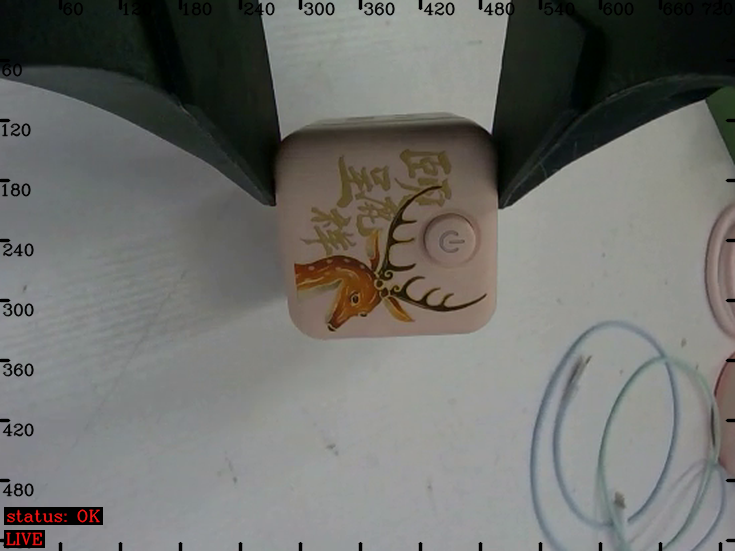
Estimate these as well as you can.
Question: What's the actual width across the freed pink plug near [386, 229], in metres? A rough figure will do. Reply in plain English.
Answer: Side to side, the width of the freed pink plug near [386, 229] is about 0.05 m.

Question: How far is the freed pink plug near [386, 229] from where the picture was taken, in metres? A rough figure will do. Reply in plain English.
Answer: Seen from the camera, the freed pink plug near [386, 229] lies at a depth of 0.13 m.

